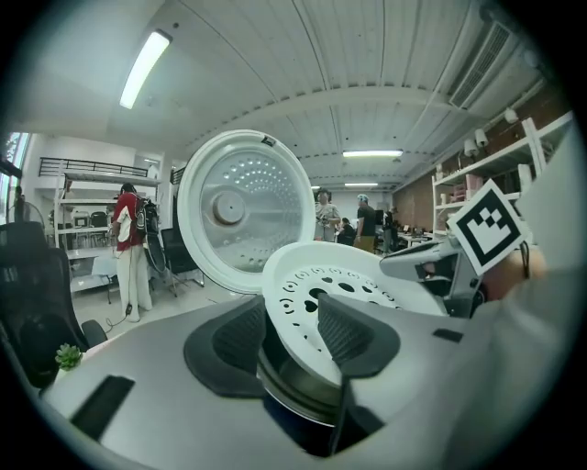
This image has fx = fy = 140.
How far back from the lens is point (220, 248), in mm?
~175mm.

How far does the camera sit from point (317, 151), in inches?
~125.9in.

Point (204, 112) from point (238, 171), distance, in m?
~2.658m.

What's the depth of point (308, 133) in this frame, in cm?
~245.8cm.

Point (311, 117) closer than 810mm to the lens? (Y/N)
N.

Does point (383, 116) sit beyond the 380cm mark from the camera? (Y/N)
N.

